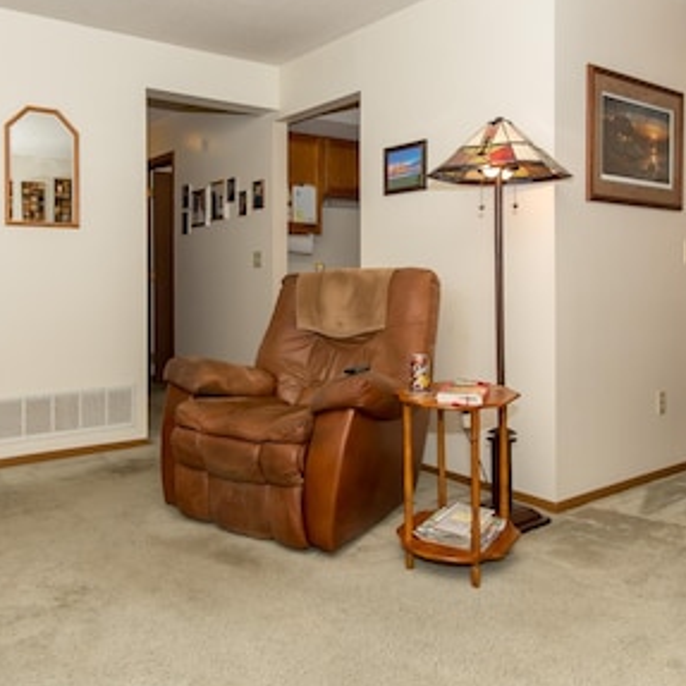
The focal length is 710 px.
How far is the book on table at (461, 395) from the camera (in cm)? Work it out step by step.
Edges: (434, 393), (487, 393)
Real size ≈ 17.8 cm
Size in the image = 487 - 434 = 53 px
Distance from the camera = focal length * real size / size in the image = 710 * 17.8 / 53 = 238.5 cm
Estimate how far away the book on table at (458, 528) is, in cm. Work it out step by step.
Edges: (421, 522), (497, 538)
Real size ≈ 27.0 cm
Size in the image = sqrt((497 - 421)^2 + (538 - 522)^2) = 78 px
Distance from the camera = focal length * real size / size in the image = 710 * 27.0 / 78 = 245.8 cm
